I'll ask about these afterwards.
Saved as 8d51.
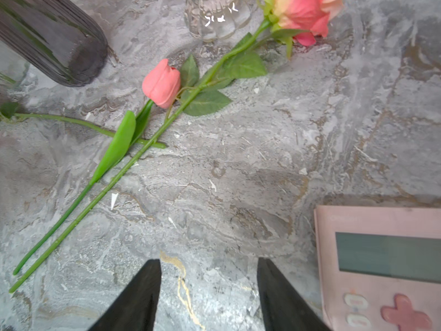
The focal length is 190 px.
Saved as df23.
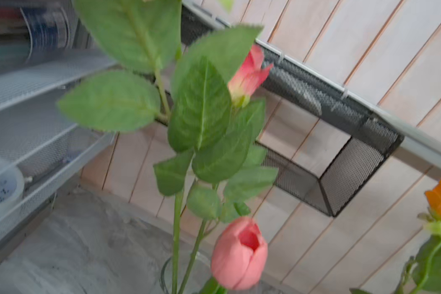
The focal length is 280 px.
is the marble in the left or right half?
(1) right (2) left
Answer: (2)
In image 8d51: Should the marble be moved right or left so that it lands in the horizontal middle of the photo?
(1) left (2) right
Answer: (1)
